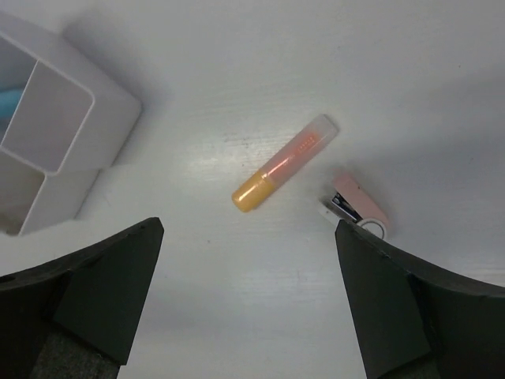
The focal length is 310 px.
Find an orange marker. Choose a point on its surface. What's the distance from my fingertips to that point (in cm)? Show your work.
Where the fingertips would meet: pixel (247, 227), depth ≈ 14.9 cm
Orange marker: pixel (321, 130), depth ≈ 27.8 cm
Forward = object depth - fingertip depth = 27.8 - 14.9 = 12.9 cm
Right of the fingertips ≈ 6.2 cm
Down from the fingertips ≈ -7.0 cm
Distance = √(forward² + right² + down²) = √(12.9² + 6.2² + (-7.0)²) = 15.9 cm
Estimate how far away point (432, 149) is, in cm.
26.1
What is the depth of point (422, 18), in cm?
24.9
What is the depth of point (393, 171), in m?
0.272
